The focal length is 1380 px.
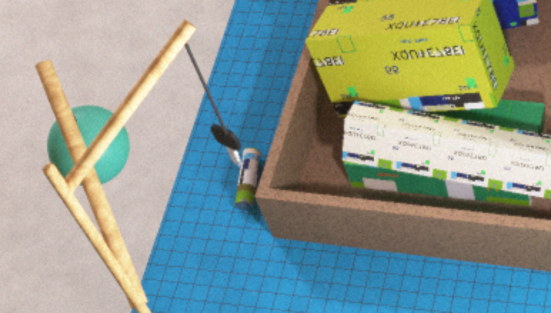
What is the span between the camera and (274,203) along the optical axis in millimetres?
1299

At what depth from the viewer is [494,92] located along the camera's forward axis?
4.149 ft

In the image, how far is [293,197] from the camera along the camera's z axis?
4.227ft

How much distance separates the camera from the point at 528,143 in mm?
1250

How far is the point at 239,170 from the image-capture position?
55.70 inches

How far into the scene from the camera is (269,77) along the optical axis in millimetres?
1475

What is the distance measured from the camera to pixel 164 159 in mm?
2298

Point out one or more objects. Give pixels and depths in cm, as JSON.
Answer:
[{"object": "box", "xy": [453, 149], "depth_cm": 125.8}]
